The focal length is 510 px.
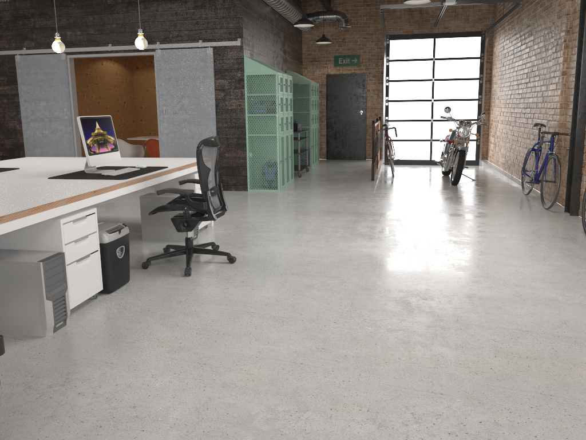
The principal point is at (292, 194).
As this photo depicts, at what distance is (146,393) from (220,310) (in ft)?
3.27

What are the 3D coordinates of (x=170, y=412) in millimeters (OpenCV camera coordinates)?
(-537, 954, 2215)

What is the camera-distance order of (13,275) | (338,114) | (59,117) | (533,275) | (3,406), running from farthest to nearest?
(338,114) > (59,117) > (533,275) > (13,275) > (3,406)

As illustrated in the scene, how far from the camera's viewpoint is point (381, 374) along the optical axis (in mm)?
2502

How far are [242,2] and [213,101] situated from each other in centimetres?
156

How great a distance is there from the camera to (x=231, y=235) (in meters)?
5.28

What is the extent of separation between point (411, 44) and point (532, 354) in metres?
10.4

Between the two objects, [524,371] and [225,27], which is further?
[225,27]

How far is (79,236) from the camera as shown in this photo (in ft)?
10.8

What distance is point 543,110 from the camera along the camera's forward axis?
7.45m

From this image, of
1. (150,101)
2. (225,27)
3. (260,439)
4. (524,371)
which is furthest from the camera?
(150,101)

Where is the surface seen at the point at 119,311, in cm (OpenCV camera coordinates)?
(-114, 77, 334)

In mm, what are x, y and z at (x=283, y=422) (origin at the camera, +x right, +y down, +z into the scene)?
(-40, 961, 2136)

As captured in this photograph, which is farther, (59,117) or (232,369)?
(59,117)

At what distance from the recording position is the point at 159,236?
5105 mm

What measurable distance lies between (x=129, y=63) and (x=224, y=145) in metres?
6.70

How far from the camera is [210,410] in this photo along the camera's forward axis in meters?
2.23

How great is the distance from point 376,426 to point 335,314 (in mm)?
1163

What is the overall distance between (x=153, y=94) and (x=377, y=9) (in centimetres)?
615

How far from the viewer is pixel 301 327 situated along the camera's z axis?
3.06m

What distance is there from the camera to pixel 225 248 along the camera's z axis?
479 cm

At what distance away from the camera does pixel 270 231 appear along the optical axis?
5457mm

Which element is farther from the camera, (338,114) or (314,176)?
(338,114)
